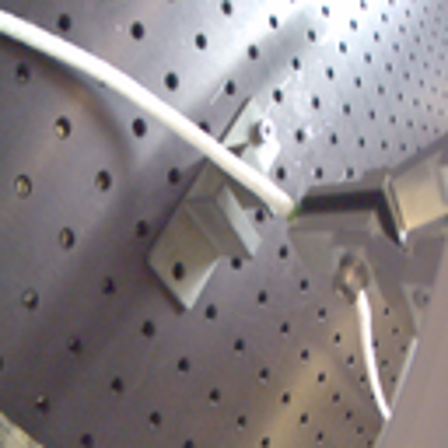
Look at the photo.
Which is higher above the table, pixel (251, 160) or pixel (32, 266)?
It's pixel (251, 160).
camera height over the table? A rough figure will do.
It's 158 millimetres up.
